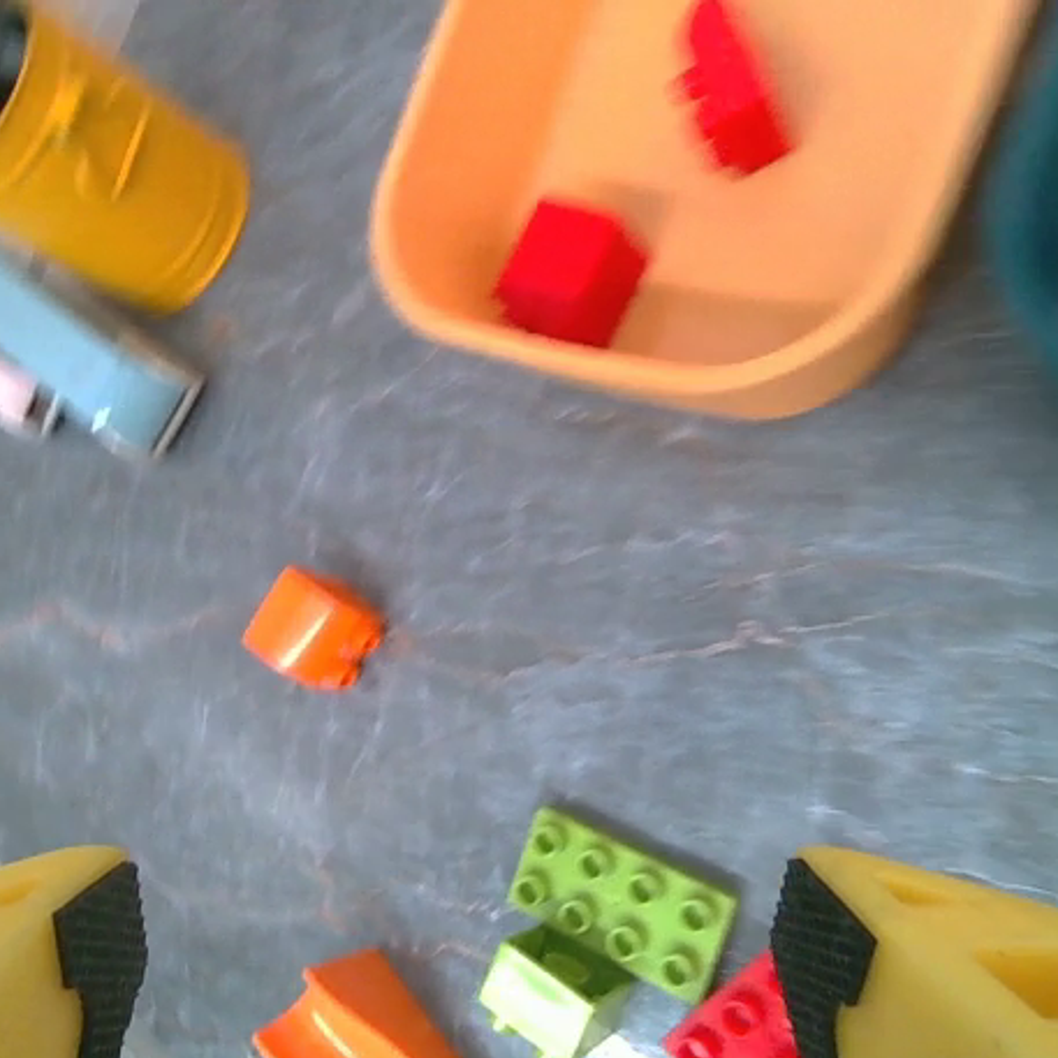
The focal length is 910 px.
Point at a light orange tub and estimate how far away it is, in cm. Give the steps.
Pixel: (776, 299)
Edge pixels: (376, 209), (952, 209)
Size in pixels = 952 − 376 = 576 px
True size ≈ 16.2 cm
Distance = focal length × true size / size in pixels = 910 × 16.2 / 576 = 25.6 cm
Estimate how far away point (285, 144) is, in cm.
41.3
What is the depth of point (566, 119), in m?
0.329
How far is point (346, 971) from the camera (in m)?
0.292
